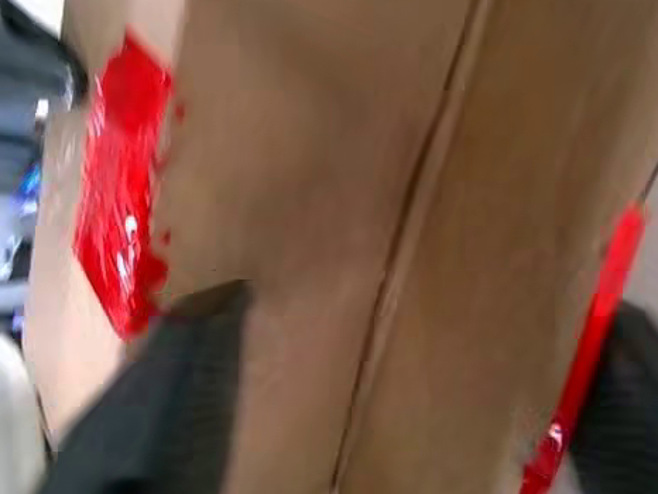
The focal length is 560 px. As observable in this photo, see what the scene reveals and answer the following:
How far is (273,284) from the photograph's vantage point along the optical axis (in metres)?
0.113

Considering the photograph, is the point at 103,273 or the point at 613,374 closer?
the point at 613,374

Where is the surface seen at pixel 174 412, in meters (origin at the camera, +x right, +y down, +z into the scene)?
(-0.018, 0.019, 0.065)

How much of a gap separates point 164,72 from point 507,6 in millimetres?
72

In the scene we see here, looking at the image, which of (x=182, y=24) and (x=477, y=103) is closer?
(x=182, y=24)

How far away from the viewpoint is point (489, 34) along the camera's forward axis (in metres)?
0.117

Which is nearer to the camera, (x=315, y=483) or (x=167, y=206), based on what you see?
(x=167, y=206)

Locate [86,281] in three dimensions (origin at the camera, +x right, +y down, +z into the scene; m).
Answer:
(-0.050, 0.007, 0.118)

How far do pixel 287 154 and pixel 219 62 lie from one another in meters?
0.020

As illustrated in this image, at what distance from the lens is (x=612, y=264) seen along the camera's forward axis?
0.246ft

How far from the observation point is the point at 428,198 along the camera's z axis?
0.411ft

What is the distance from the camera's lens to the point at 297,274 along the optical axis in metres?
0.117

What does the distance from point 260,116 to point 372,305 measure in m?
0.057

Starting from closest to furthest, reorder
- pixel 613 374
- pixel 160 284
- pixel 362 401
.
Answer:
pixel 613 374 → pixel 160 284 → pixel 362 401

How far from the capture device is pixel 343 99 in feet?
0.348

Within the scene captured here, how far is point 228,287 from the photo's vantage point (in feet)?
0.326

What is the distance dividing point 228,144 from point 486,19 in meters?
0.064

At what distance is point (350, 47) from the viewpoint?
0.103 meters

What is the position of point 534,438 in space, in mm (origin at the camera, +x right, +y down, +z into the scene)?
(29, 27, 77)

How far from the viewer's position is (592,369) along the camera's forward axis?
0.234ft

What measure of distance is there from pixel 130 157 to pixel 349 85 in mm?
42

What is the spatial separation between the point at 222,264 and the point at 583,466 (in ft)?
0.220

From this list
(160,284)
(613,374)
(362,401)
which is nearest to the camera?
(613,374)
